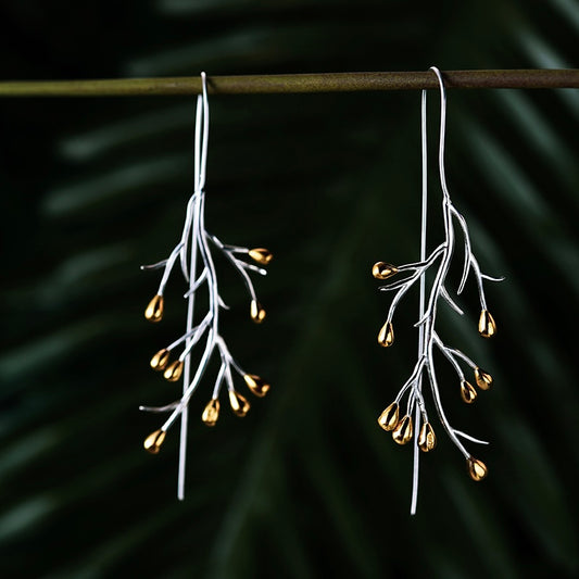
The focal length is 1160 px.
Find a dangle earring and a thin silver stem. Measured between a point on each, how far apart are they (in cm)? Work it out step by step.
Dangle earring: pixel (427, 327), depth ≈ 15.6 cm
Thin silver stem: pixel (420, 296), depth ≈ 16.1 cm
Gap in the image plane ≈ 0.4 cm
Depth gap = 16.1 - 15.6 = 0.5 cm
Straight-line distance = √(gap in the image plane² + depth gap²) = √(0.4² + 0.5²) = 0.6 cm
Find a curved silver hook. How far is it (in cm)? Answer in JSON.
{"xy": [441, 130], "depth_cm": 15.4}
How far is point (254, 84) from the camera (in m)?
0.144
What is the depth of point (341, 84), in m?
0.142
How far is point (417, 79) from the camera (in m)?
0.145
